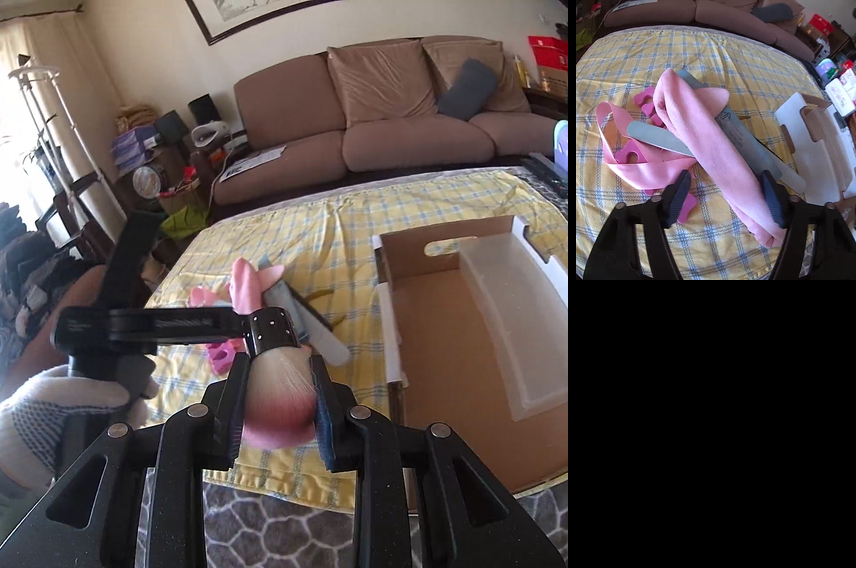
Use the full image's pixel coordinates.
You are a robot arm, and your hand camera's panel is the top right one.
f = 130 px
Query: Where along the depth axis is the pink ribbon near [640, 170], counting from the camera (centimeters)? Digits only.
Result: 10.7
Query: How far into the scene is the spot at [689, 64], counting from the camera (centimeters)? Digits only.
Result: 19.8
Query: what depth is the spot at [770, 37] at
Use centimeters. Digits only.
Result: 69.9
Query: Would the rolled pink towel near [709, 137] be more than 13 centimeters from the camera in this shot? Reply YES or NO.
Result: NO
